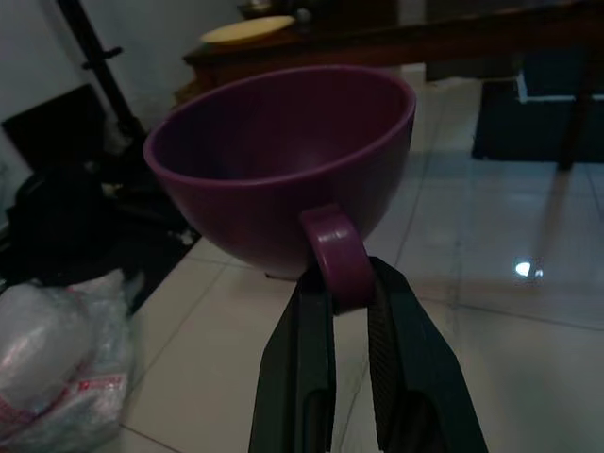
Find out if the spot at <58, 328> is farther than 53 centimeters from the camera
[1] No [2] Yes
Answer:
2
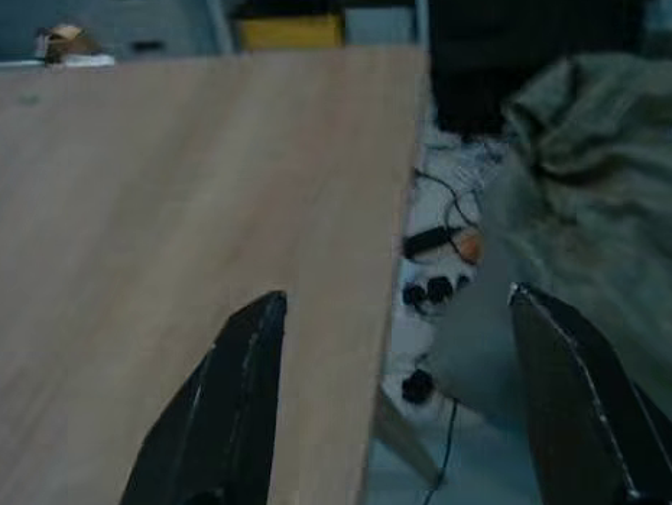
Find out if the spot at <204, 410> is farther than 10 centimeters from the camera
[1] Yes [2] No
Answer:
2
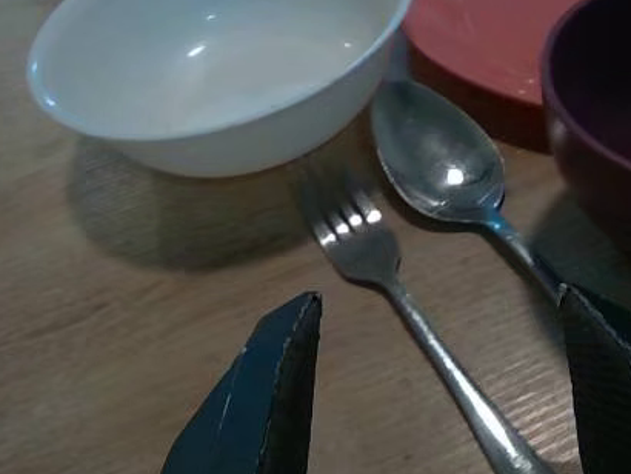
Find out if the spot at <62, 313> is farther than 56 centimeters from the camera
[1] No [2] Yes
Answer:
1
